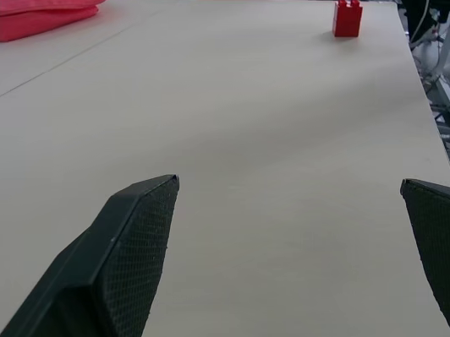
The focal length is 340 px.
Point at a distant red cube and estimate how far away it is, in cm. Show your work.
Pixel: (348, 18)
Endpoints: (334, 16), (360, 19)
Size in pixels = sqrt((360 - 334)^2 + (19 - 16)^2) = 26 px
True size: about 3.6 cm
Distance = focal length * true size / size in pixels = 340 * 3.6 / 26 = 47.1 cm
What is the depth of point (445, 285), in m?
0.08
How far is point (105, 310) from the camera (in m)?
0.06
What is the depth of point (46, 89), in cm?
35.3
